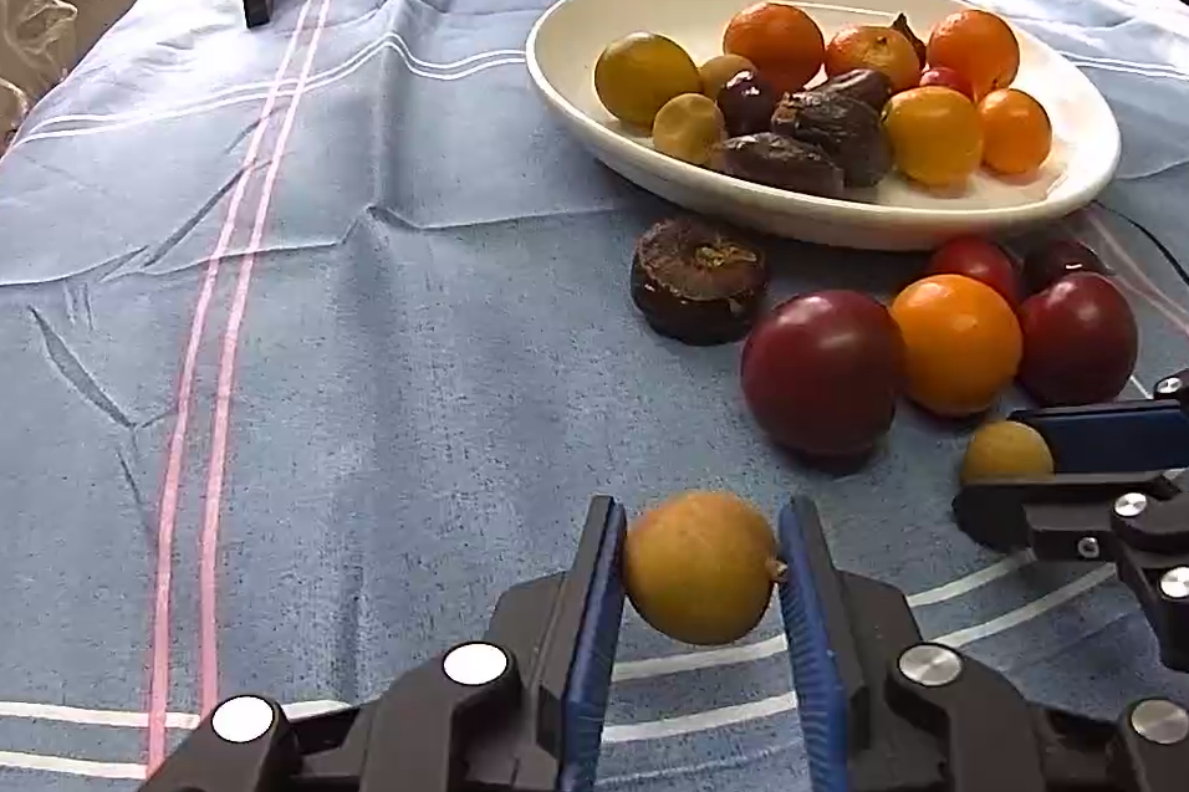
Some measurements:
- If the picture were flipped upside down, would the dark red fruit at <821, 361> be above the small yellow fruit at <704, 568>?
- no
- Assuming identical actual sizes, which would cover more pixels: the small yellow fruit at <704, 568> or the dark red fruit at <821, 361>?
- the small yellow fruit
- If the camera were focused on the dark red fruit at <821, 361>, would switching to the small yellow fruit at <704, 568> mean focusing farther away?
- no
